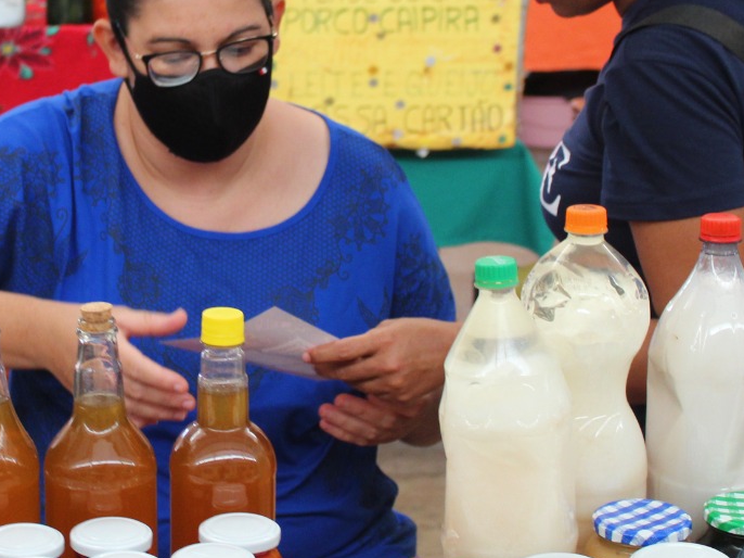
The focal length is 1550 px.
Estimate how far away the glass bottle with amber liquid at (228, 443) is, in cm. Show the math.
Endpoints: (234, 308), (174, 550)
Real span ≈ 21.5 cm
Span in the image = √((234 - 174)² + (550 - 308)²) = 249 px
Depth = focal length × real span / span in the image = 1550 × 21.5 / 249 = 133.8 cm
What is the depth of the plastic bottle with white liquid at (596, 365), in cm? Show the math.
Endpoints: (568, 206), (637, 496)
Real span ≈ 26.7 cm
Span in the image = √((637 - 568)² + (496 - 206)²) = 298 px
Depth = focal length × real span / span in the image = 1550 × 26.7 / 298 = 138.9 cm
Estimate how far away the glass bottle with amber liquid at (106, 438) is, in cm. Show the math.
Endpoints: (101, 302), (101, 516)
Real span ≈ 18.5 cm
Span in the image = 516 - 302 = 214 px
Depth = focal length × real span / span in the image = 1550 × 18.5 / 214 = 134.0 cm
